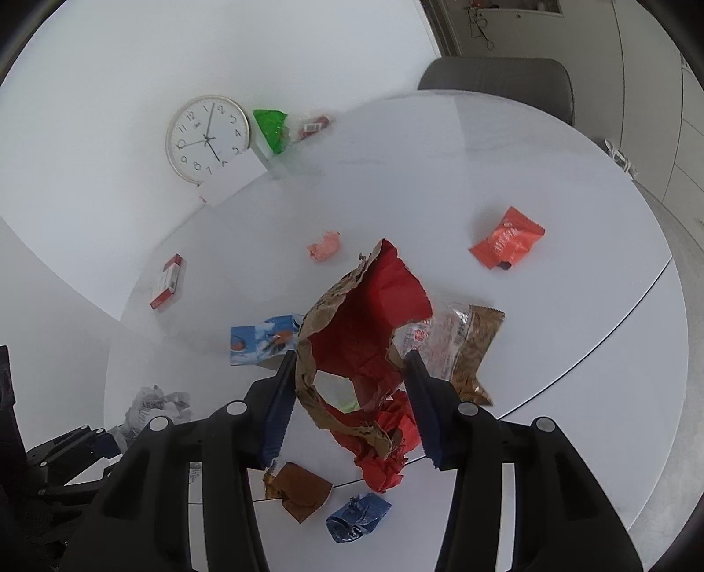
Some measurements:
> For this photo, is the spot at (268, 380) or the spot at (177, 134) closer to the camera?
the spot at (268, 380)
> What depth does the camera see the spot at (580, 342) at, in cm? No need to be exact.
about 18 cm
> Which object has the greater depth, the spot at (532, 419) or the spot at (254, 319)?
the spot at (254, 319)
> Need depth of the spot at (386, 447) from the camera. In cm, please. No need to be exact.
about 10 cm
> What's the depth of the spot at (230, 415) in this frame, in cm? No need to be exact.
about 7 cm
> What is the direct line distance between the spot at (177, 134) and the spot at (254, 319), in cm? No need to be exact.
about 61 cm
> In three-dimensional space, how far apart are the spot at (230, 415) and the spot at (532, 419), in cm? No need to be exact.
about 22 cm
